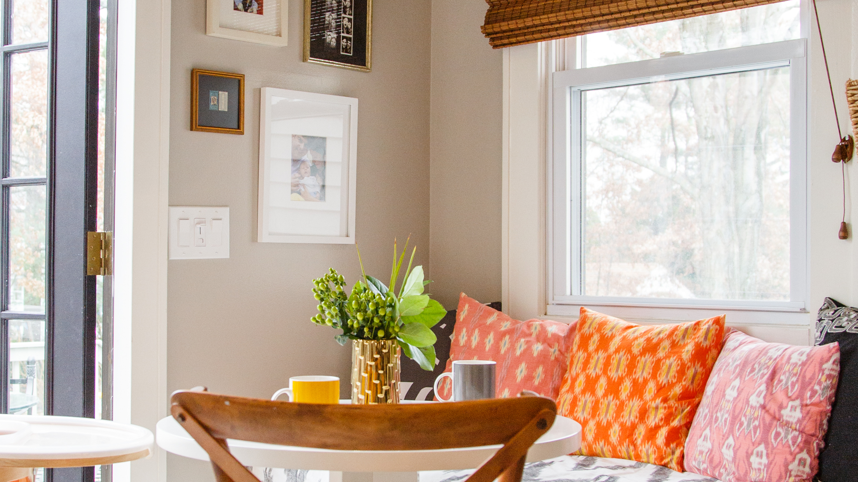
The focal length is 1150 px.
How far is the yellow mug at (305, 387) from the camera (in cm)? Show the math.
Edges: (271, 396), (339, 399)
Actual size ≈ 11.7 cm
Size in the image = √((339 - 271)² + (399 - 396)²) = 68 px
Depth = focal length · actual size / size in the image = 1150 · 11.7 / 68 = 197.9 cm
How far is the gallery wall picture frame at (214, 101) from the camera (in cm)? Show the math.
Edges: (217, 70), (217, 131)
Actual size ≈ 15.4 cm
Size in the image = 131 - 70 = 61 px
Depth = focal length · actual size / size in the image = 1150 · 15.4 / 61 = 290.3 cm
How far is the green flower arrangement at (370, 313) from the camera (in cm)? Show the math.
Edges: (313, 317), (444, 316)
Actual size ≈ 24.1 cm
Size in the image = √((444 - 313)² + (317 - 316)²) = 131 px
Depth = focal length · actual size / size in the image = 1150 · 24.1 / 131 = 211.6 cm
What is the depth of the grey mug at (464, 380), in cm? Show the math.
Edges: (434, 381), (495, 381)
Actual size ≈ 11.1 cm
Size in the image = 495 - 434 = 61 px
Depth = focal length · actual size / size in the image = 1150 · 11.1 / 61 = 209.3 cm
